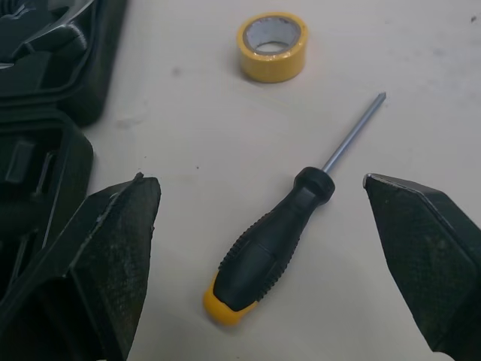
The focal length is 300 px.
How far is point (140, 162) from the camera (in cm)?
17.7
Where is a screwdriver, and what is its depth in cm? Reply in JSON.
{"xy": [258, 259], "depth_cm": 12.5}
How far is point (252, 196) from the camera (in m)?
0.155
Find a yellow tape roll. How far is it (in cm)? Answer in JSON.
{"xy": [282, 29], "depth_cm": 20.1}
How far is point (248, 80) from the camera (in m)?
0.198
